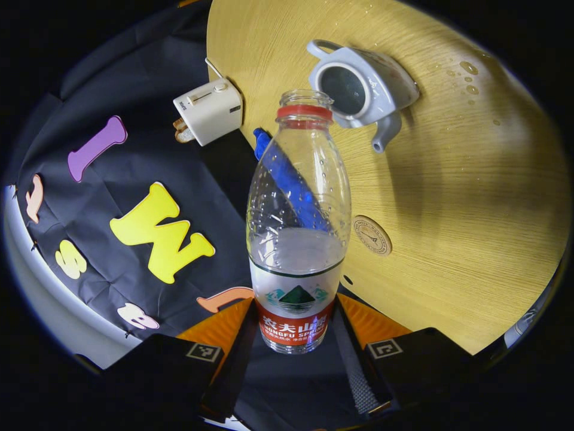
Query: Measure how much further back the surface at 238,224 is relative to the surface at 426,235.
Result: From the camera, the surface at 238,224 is more distant than the surface at 426,235 by 44.1 centimeters.
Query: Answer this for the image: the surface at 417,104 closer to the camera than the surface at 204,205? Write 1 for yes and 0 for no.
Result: 1
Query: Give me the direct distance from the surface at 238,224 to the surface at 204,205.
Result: Going straight from the surface at 238,224 to the surface at 204,205 covers 13.9 centimeters.
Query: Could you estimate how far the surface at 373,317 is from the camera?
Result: The surface at 373,317 lies at roughly 9.0 centimeters from the camera.
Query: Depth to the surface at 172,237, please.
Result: The estimated depth of the surface at 172,237 from the camera is 58.3 centimeters.
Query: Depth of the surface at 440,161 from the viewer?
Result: Measured from the camera, the surface at 440,161 is 12.4 centimeters away.
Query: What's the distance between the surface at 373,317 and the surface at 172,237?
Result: The distance of the surface at 373,317 from the surface at 172,237 is about 67.1 centimeters.
